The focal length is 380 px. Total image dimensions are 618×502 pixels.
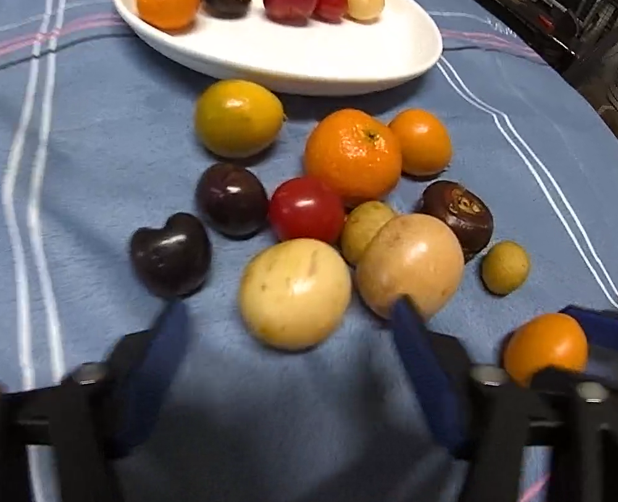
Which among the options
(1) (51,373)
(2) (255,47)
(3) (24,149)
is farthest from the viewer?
(2) (255,47)

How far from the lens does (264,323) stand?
0.392 feet

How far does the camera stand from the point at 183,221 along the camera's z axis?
0.130m

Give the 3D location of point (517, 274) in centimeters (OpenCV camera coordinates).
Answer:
(9.9, 1.4, 16.2)

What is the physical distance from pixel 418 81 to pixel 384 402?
226mm

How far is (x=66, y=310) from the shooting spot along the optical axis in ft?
0.394

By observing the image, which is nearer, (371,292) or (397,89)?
(371,292)

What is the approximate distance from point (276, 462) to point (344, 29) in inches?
11.66

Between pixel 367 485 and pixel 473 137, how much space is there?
21.9cm

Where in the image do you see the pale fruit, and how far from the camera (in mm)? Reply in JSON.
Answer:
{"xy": [294, 292], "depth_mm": 117}

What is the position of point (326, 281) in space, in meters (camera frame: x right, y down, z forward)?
(0.006, 0.010, 0.121)

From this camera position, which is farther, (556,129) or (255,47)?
(556,129)

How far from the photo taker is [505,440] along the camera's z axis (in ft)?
0.196

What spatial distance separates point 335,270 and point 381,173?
5.8 cm

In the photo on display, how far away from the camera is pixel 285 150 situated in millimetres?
188

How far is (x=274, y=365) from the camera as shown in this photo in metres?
0.132

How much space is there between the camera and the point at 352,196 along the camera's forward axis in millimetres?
162

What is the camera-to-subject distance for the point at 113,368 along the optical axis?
0.250 ft
